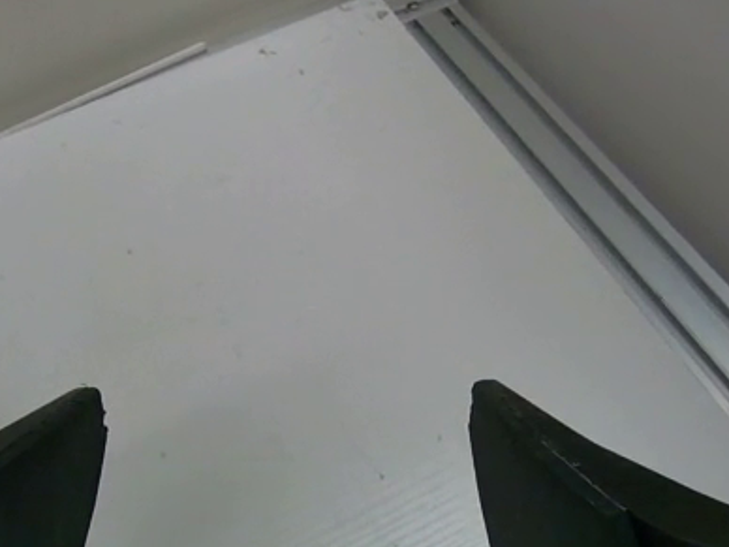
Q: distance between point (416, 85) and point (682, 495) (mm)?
508
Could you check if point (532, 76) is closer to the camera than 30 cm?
No
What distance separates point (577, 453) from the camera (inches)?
4.1
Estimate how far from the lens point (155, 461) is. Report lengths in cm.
41.0
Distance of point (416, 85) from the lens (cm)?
56.9
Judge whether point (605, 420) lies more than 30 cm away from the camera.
Yes
